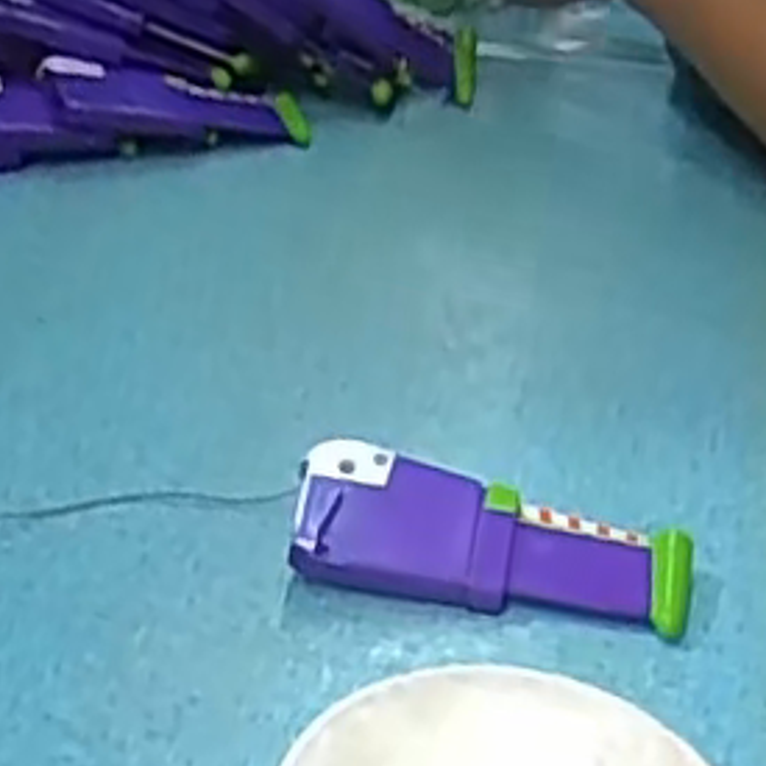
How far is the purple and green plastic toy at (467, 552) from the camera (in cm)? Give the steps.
Edges: (296, 505), (693, 576)
Physical size ≈ 12.3 cm
Size in pixels = √((693 − 296)² + (576 − 505)²) = 403 px
Focal length ≈ 1550 px
Distance from the camera = focal length × physical size / size in pixels = 1550 × 12.3 / 403 = 47.3 cm
